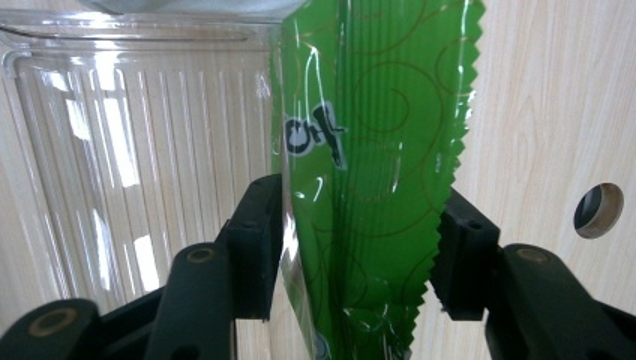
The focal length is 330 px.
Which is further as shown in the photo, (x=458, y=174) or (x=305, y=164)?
(x=458, y=174)

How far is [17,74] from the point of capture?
16.2cm

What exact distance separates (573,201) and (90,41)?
348mm

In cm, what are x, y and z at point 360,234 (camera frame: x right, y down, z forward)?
(0.7, 0.9, 5.3)

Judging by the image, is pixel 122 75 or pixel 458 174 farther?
pixel 458 174

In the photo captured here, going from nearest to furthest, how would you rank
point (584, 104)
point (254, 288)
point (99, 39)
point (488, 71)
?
point (254, 288) < point (99, 39) < point (488, 71) < point (584, 104)

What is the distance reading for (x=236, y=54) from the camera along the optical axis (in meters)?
0.18

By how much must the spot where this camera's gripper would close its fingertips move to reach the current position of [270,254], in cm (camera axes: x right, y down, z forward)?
(-2.0, 1.2, -3.3)

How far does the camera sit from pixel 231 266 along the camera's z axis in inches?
2.78

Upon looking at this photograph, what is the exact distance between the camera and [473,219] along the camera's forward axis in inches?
3.07

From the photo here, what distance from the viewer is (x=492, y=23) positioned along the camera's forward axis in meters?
0.21

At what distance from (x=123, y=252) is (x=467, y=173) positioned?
9.14 inches

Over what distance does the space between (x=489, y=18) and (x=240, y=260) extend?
219 millimetres

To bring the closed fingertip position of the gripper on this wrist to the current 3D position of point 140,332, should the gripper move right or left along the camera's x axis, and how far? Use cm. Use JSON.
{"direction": "left", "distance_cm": 4.2}

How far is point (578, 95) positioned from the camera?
0.23m

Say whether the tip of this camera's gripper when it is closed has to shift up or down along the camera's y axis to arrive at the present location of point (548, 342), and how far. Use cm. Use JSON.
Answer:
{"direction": "down", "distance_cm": 1.7}

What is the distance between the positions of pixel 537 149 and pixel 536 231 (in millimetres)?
69

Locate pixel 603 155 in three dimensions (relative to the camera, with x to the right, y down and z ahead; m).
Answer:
(0.226, -0.019, 0.255)

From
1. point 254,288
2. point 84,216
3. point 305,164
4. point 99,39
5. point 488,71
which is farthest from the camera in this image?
point 488,71

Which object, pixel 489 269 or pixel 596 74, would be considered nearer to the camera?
pixel 489 269

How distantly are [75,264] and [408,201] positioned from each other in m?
0.22

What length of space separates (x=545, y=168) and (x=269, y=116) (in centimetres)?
21.1

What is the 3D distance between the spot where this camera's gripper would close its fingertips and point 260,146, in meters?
0.10

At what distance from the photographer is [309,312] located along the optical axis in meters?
0.06

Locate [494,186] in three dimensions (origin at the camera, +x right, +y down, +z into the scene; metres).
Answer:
(0.131, 0.005, 0.241)

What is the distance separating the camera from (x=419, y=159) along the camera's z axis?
5.0cm

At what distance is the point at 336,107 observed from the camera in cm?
4.9
